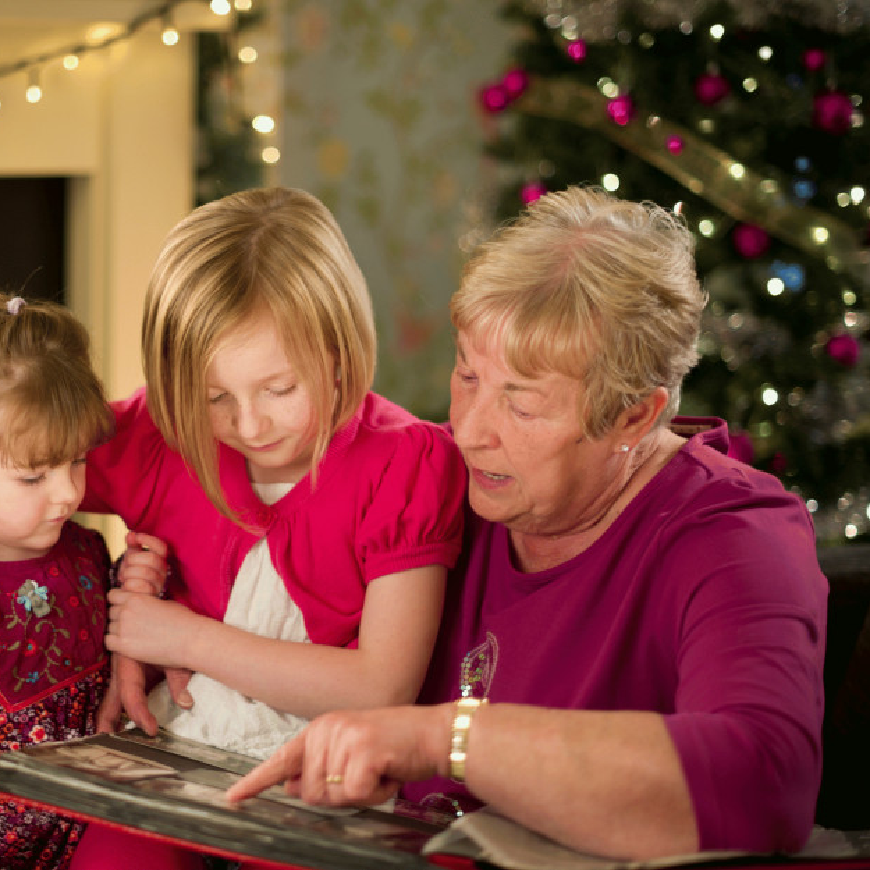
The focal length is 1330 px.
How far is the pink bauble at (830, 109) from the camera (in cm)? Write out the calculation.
Edges: (832, 90), (832, 133)
Real size ≈ 9.1 cm
Size in pixels = 133 - 90 = 43 px
Distance = focal length · real size / size in pixels = 1330 · 9.1 / 43 = 281.5 cm
